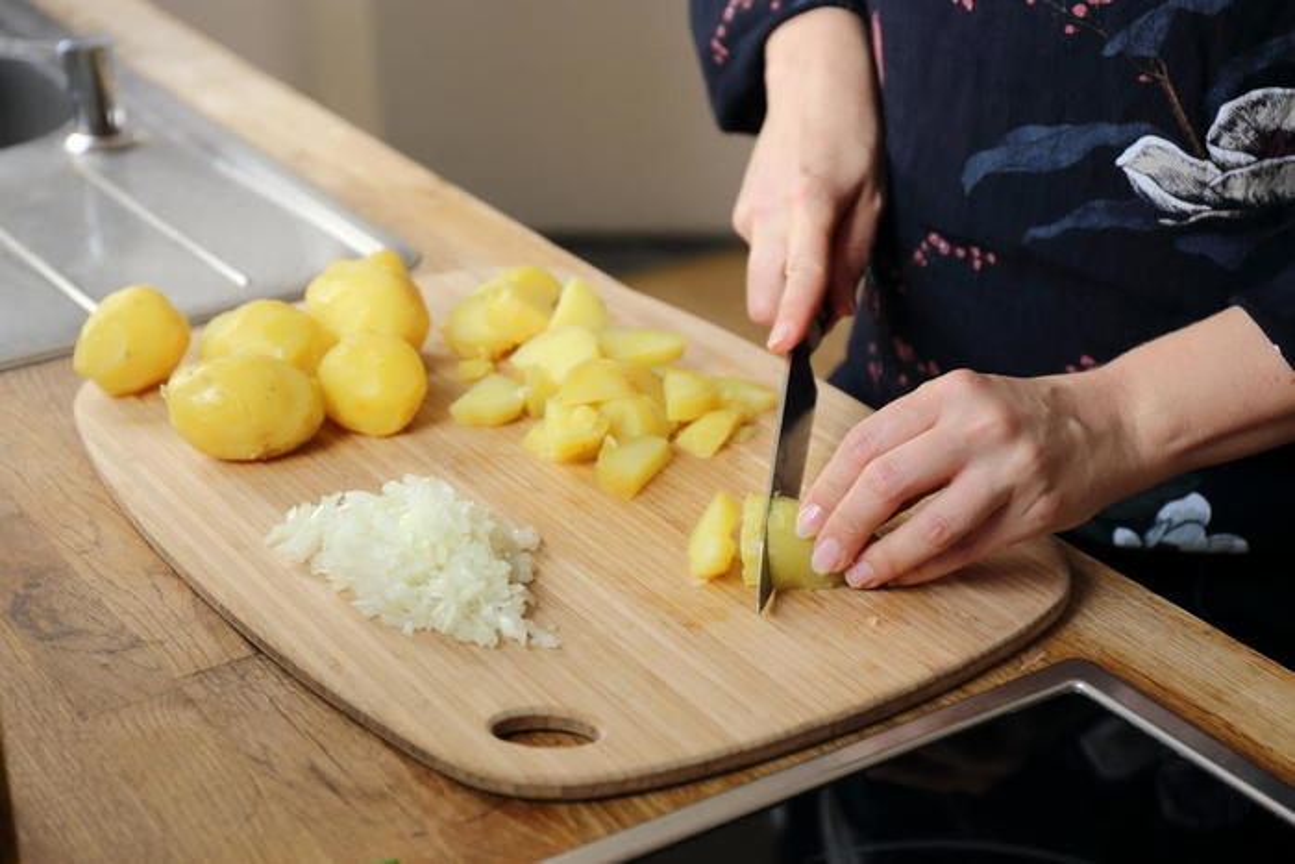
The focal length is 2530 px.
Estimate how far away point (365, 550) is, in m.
1.11
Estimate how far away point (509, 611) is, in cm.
108.8
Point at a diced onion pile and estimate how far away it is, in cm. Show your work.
Position in the image: (419, 559)
Edge pixels: (285, 518), (555, 641)
Apparent size = √((555 − 285)² + (641 − 518)²) = 297 px
Real size ≈ 12.9 cm
Depth = focal length × real size / apparent size = 2530 × 12.9 / 297 = 109.9 cm
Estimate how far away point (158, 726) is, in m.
1.02
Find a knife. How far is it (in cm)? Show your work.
Position in the image: (792, 435)
Edge pixels: (755, 609), (826, 302)
Apparent size = √((826 − 755)² + (609 − 302)²) = 315 px
Real size ≈ 14.5 cm
Depth = focal length × real size / apparent size = 2530 × 14.5 / 315 = 116.5 cm
